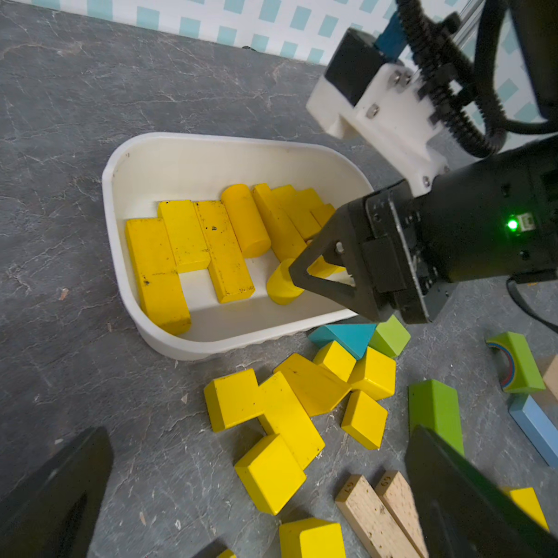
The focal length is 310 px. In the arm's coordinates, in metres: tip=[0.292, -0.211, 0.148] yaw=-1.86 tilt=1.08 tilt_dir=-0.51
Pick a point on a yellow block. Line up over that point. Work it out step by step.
Yellow block: pixel (269, 471)
Going straight down, the gripper lands at: (177, 466)
Error right in the image ≈ 0.053 m
Error up in the image ≈ -0.003 m
Image right, in the arm's axes = (cos(yaw), sin(yaw)) = (cos(-1.86), sin(-1.86)) = (-0.285, -0.958)
Image up, in the arm's axes = (-sin(yaw), cos(yaw)) = (0.958, -0.285)
Move = error right × image right + error up × image up = 0.053 × (-0.285, -0.958) + (-0.003) × (0.958, -0.285) = (-0.018, -0.050) m
New position = tip + move = (0.292, -0.211) + (-0.018, -0.050) = (0.274, -0.261) m
Length of the move = √((-0.018)² + (-0.050)²) = 0.053 m
Lined up before moving (within 0.02 m)? 0.053 ≥ 0.02, so no
